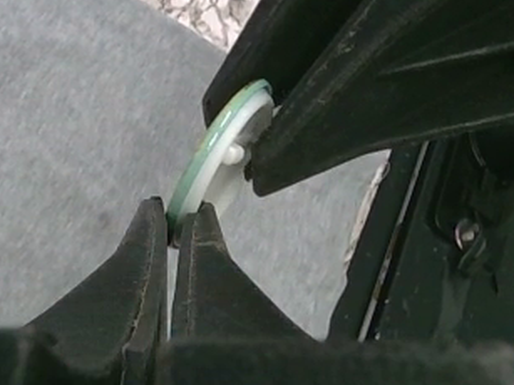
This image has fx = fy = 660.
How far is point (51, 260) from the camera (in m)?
0.342
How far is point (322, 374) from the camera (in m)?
0.033
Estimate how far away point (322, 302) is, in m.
0.409
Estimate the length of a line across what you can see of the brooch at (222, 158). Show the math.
Real size ~ 3.4 cm
Opposite edges: (192, 213), (266, 81)
Size in the image = sqrt((266 - 192)**2 + (213 - 81)**2) = 151 px
